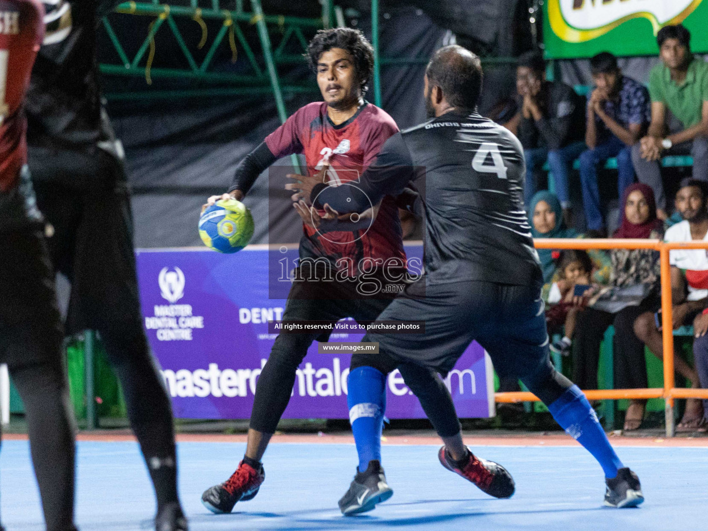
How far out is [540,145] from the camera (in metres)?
20.8

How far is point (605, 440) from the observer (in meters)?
9.57

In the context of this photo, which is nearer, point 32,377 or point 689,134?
point 32,377

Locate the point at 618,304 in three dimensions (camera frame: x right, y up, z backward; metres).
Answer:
(1.99, -0.29, -17.42)

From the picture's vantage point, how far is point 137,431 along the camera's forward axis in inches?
276

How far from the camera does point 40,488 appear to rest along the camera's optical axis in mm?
6392

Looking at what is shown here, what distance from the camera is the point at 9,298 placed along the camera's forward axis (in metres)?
6.21

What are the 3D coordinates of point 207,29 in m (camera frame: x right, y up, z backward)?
(-1.56, 2.52, -24.64)

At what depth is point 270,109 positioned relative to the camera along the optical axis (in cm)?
2407

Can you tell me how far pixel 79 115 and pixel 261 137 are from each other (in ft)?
55.7

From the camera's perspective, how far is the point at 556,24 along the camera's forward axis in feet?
73.1

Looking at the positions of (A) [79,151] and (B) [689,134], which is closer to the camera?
(A) [79,151]

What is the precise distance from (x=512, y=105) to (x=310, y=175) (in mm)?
10867

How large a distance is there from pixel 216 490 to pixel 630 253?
8625 mm

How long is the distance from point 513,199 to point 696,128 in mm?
10352

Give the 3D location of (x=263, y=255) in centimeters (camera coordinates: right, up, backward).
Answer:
(-68, 8, -1721)

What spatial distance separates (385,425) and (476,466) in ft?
23.1

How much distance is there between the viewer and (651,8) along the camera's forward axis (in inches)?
850

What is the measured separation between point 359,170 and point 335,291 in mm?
566

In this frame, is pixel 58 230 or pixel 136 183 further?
pixel 136 183

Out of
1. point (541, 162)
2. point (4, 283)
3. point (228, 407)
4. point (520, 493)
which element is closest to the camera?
point (4, 283)

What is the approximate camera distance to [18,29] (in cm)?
619

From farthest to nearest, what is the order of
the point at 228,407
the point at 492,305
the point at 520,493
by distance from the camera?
1. the point at 228,407
2. the point at 520,493
3. the point at 492,305
